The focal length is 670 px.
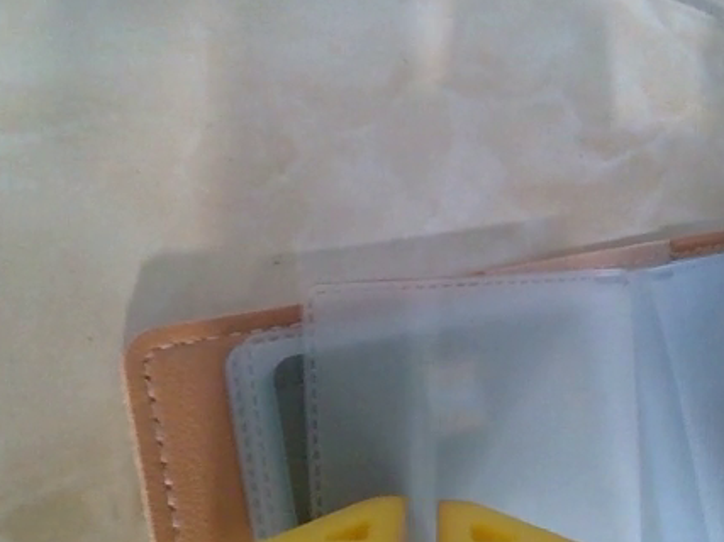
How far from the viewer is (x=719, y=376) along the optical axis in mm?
127

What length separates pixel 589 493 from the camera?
11.0cm

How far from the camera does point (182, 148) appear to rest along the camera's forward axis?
3.89 inches

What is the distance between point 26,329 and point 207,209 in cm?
2.9

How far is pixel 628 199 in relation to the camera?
129mm

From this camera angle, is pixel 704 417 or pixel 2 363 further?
pixel 704 417

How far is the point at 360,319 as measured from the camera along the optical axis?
10.3 cm

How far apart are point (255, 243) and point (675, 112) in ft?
0.31

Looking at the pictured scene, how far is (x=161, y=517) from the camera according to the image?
0.302ft

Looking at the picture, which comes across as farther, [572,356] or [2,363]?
[572,356]

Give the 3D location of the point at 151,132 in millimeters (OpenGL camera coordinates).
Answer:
(-30, 20, -98)

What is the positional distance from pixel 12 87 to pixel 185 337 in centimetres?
4.0

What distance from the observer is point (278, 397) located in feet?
0.32

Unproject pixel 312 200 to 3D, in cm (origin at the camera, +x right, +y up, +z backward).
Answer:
(-0.7, 1.1, -10.5)

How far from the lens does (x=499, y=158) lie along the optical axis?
119mm

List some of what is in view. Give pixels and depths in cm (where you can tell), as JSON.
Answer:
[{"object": "clear sleeve", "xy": [477, 387]}, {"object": "open card holder", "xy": [180, 437], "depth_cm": 9.3}]

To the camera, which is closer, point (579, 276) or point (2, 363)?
point (2, 363)

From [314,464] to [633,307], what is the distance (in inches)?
2.66
